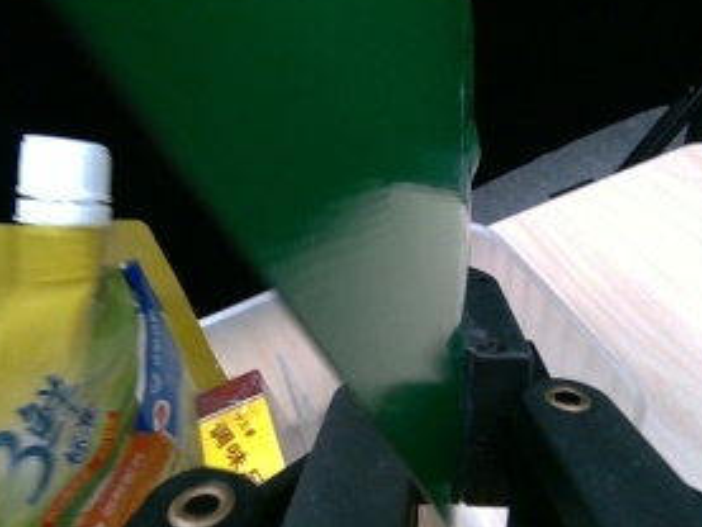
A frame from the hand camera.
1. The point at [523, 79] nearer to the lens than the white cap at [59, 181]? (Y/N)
N
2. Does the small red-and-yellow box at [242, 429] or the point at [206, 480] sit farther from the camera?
The small red-and-yellow box at [242, 429]
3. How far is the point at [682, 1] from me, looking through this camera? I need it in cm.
~100 centimetres
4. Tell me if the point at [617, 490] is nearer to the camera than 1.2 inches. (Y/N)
N
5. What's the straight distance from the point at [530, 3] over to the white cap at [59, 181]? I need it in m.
~0.95 metres
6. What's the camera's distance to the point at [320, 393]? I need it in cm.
~30 centimetres
